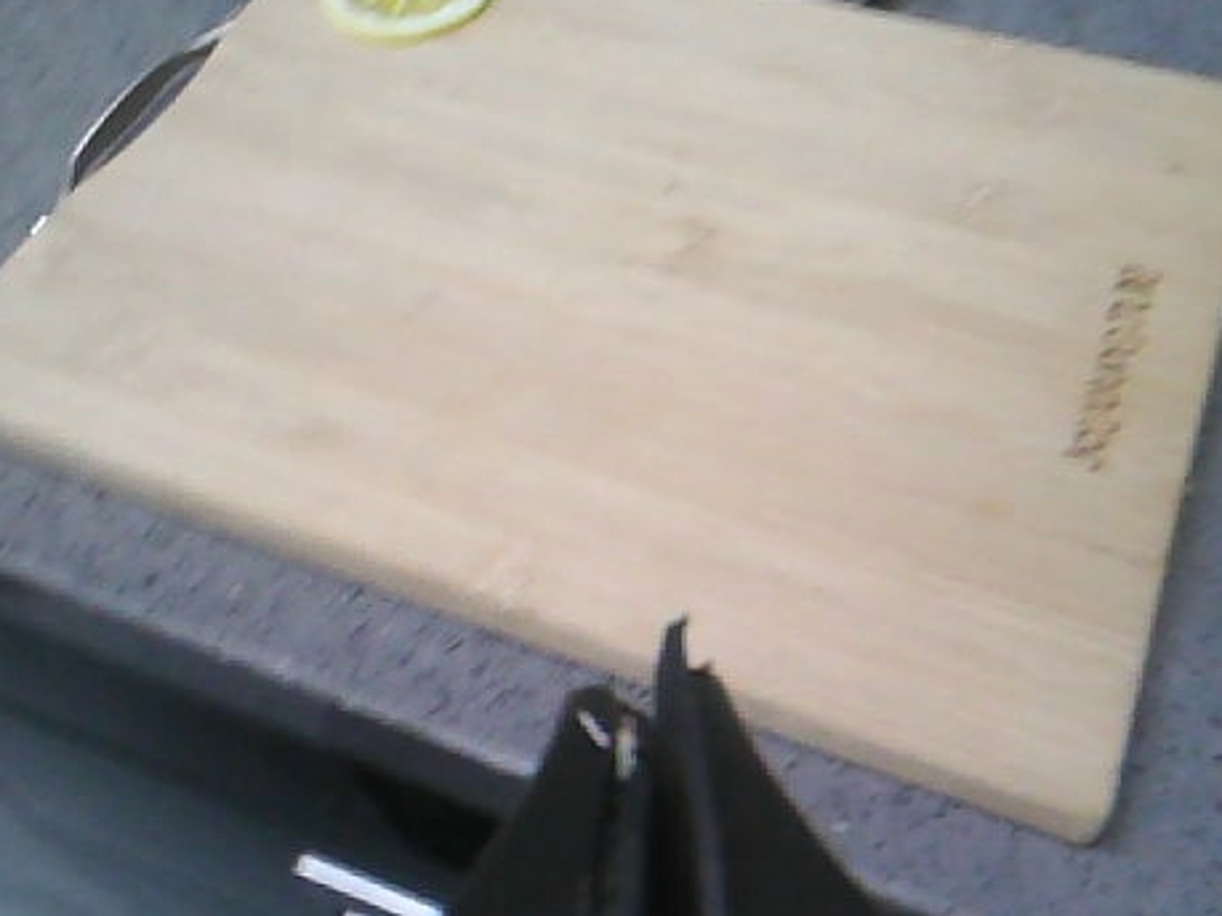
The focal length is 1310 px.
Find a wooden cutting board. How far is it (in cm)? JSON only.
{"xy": [592, 315], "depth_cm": 36.2}
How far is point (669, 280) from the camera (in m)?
0.37
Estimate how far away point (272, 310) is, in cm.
37.0
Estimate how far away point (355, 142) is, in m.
0.41
